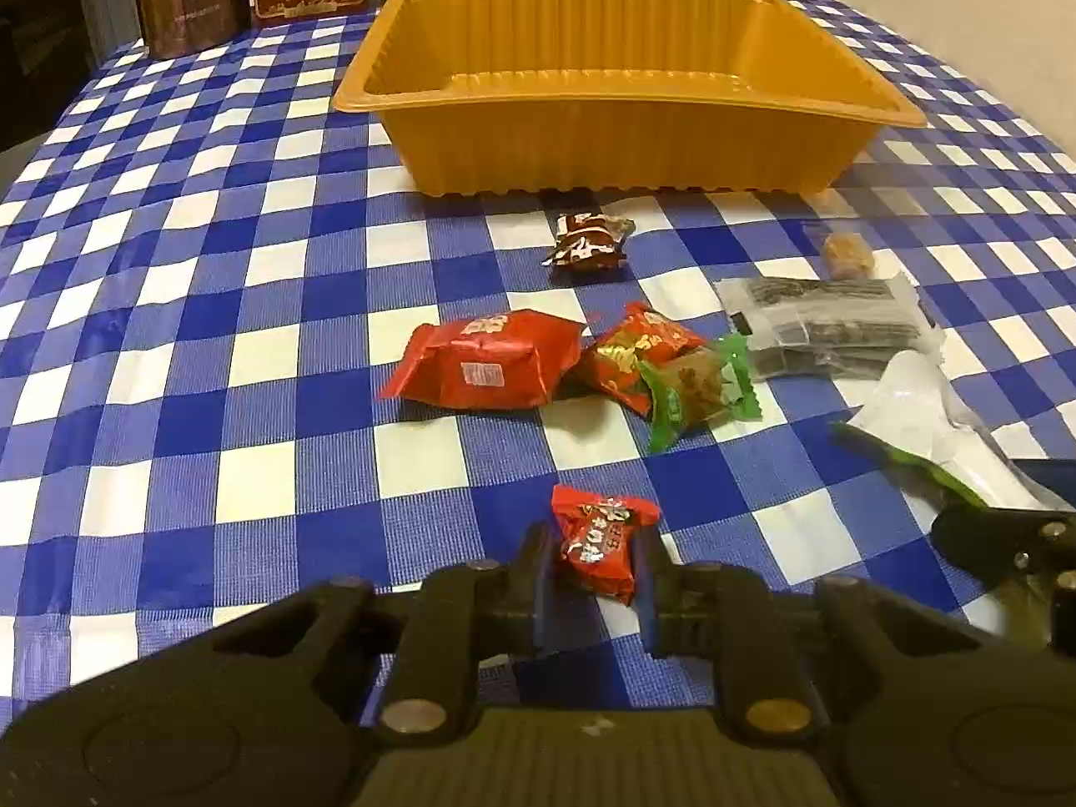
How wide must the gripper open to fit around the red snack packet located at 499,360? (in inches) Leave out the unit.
1.1
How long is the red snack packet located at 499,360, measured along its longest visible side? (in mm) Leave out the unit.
55
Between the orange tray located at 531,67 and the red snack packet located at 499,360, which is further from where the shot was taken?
orange tray
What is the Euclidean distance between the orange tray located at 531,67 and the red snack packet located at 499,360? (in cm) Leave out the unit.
29.4
